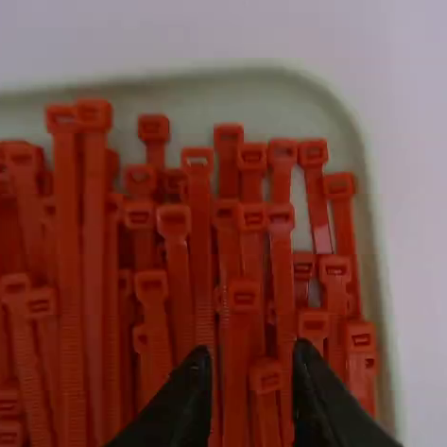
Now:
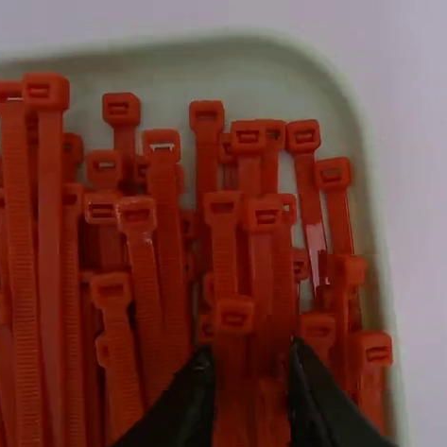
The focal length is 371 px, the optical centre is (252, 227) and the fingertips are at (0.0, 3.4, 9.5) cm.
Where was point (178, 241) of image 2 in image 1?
[208, 244]
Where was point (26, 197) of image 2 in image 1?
[74, 205]
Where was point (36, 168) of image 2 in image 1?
[82, 180]
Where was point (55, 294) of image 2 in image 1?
[98, 289]
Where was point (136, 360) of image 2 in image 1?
[169, 347]
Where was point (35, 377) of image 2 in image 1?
[78, 362]
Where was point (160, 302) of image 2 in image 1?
[193, 297]
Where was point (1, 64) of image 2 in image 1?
[55, 90]
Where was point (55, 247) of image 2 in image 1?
[98, 248]
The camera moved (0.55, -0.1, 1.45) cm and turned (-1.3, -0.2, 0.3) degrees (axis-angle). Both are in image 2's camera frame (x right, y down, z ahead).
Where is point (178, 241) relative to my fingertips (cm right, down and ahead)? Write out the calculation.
Match in image 1: (208, 244)
Lens distortion: small
With the camera's turn undone = (208, 244) rotated by (1.3, 0.2, -0.3) degrees = (209, 236)
Parallax in x = 209 - 178 = 31 px
Pixels from centre = 209 - 252 = -43 px
Depth = (focal length × move right - pixels from centre × move ahead) / parallax = (371 × 0.55 - (-43) × 1.45) / 31 = (204.05 - (-62.35)) / 31 = 266.4 / 31 = 8.6 cm
Right of the camera = (x - centre x) × depth / focal length = (178 - 252) × 8.6 / 371 = -1.7 cm
Down from the camera = (y - centre y) × depth / focal length = (241 - 227) × 8.6 / 371 = 0.3 cm
From the fingertips = (right, down, depth) - fingertips = (-1.7, 0.3, 8.6) - (0.0, 3.4, 9.5) = (-1.7, -3.1, -0.9) cm
Would closing now pinch that exact spot? no
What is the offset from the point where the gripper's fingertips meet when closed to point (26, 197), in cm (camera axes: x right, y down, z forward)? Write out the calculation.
Match in image 1: (74, 205)
Lens distortion: small
With the camera's turn undone = (74, 205) rotated by (1.3, 0.2, -0.3) degrees = (75, 198)
Parallax in x = 75 - 26 = 49 px
Pixels from centre = 75 - 252 = -177 px
Depth = (focal length × move right - pixels from centre × move ahead) / parallax = (371 × 0.55 - (-177) × 1.45) / 49 = (204.05 - (-256.65)) / 49 = 460.7 / 49 = 9.4 cm
Right of the camera = (x - centre x) × depth / focal length = (26 - 252) × 9.4 / 371 = -5.7 cm
Down from the camera = (y - centre y) × depth / focal length = (197 - 227) × 9.4 / 371 = -0.8 cm
From the fingertips = (right, down, depth) - fingertips = (-5.7, -0.8, 9.4) - (0.0, 3.4, 9.5) = (-5.7, -4.2, -0.1) cm
Would closing now pinch that exact spot? no
